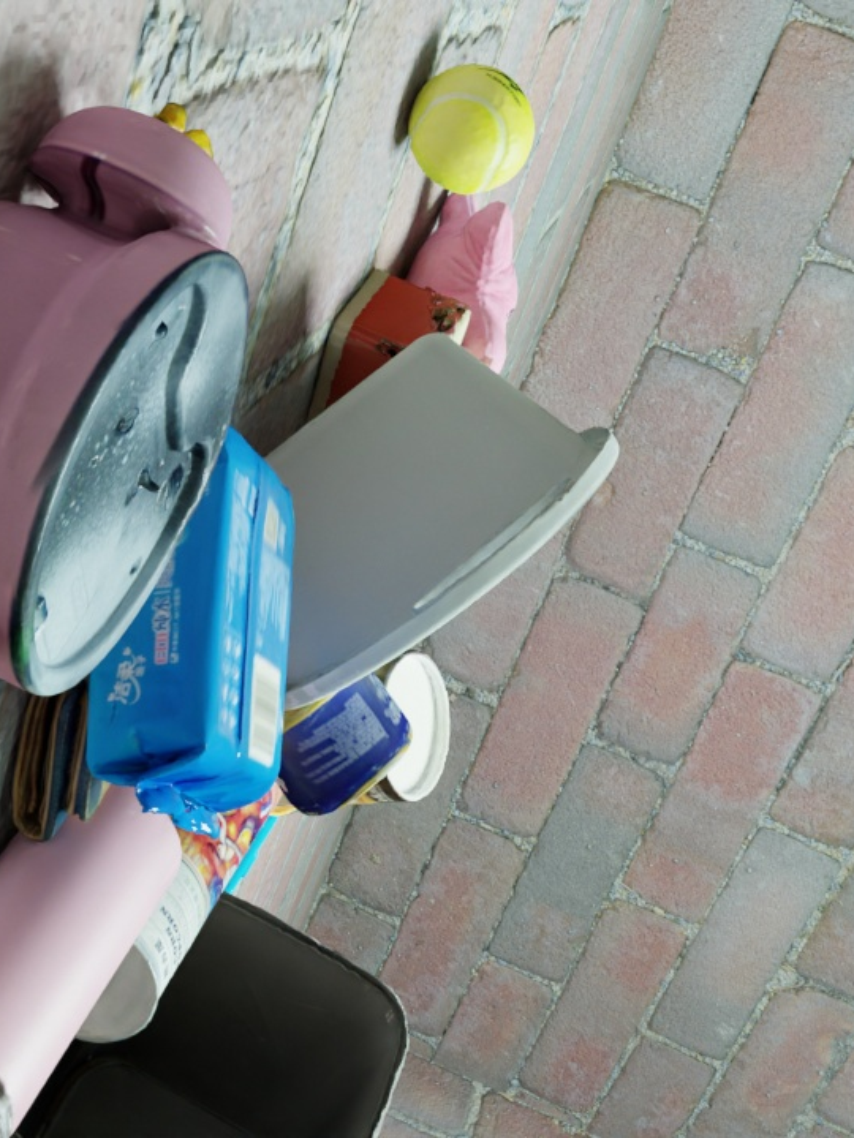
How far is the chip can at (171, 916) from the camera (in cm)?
77.7
